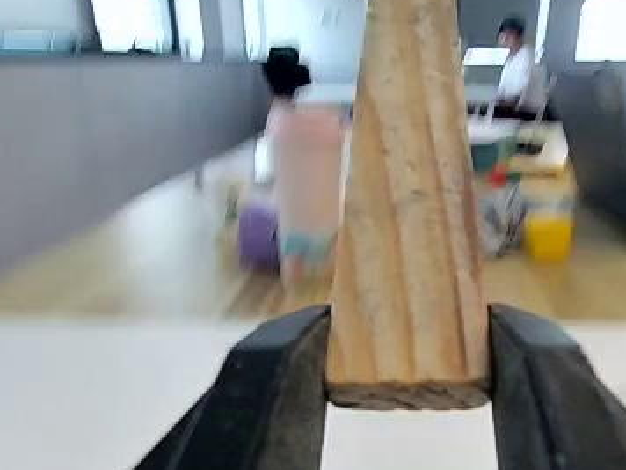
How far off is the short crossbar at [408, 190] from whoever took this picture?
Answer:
Roughly 10.9 centimetres.
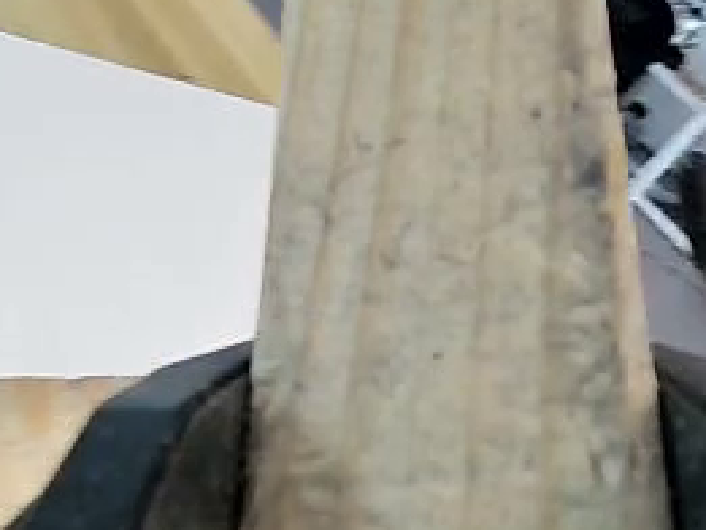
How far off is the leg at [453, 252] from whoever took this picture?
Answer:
Roughly 8.6 centimetres.
